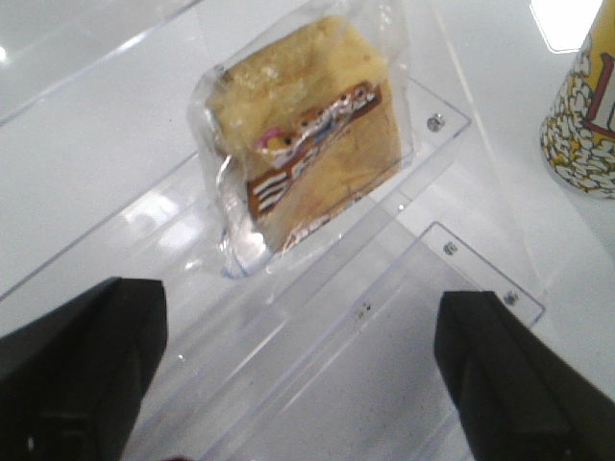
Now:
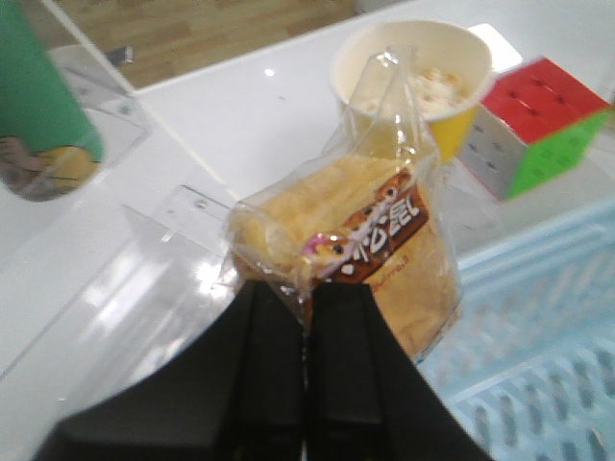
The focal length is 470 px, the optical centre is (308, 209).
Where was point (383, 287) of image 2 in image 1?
moved
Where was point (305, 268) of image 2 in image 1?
moved
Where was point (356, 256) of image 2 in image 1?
moved
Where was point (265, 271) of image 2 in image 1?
moved
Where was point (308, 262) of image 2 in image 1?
moved
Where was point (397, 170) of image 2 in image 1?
moved
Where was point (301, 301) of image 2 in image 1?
moved
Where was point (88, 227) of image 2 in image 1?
[173, 89]
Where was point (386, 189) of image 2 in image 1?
moved
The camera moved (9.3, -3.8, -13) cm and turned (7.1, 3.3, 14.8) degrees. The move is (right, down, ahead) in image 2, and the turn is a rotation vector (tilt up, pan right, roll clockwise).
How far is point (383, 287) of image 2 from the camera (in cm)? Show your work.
Same point in image 1: it moved, so can't triangulate
Depth by eye ≈ 13.0 cm
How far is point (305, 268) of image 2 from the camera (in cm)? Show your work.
Same point in image 1: it moved, so can't triangulate
Depth by eye ≈ 10.8 cm
